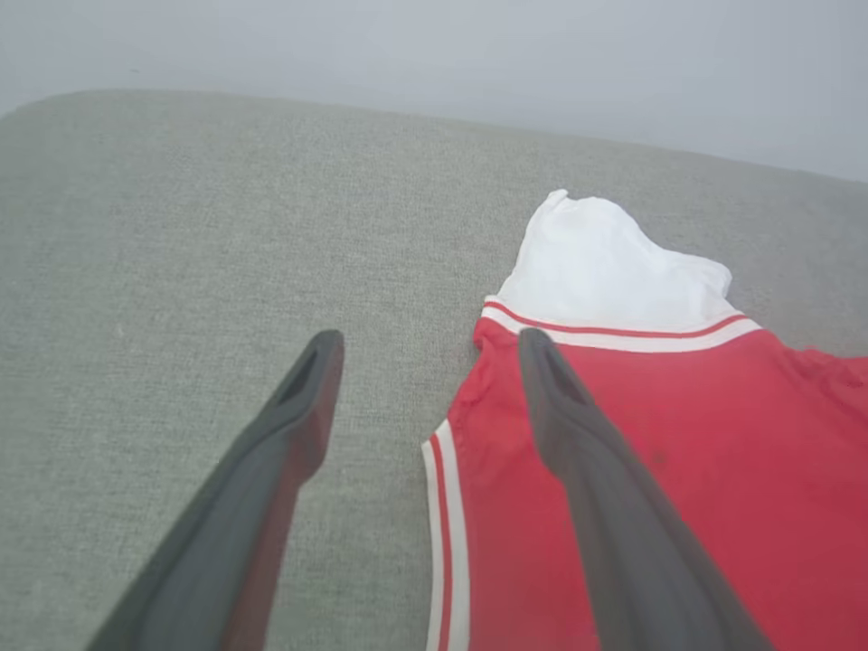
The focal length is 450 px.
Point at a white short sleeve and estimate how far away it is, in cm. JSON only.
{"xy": [605, 270], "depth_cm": 28.0}
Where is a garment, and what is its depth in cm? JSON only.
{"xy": [776, 471], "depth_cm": 21.5}
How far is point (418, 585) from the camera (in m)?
0.17
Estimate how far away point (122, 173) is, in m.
0.30
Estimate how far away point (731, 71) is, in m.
0.52
